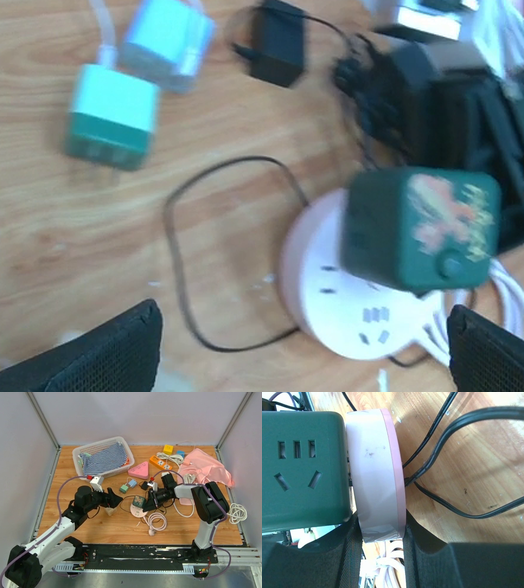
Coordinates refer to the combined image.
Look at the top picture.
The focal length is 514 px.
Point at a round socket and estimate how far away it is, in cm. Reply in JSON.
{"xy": [320, 297], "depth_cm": 28.2}
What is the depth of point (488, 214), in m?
0.242
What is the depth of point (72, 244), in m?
0.260
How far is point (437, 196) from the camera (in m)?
0.231
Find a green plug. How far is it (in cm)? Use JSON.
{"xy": [421, 229], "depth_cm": 22.9}
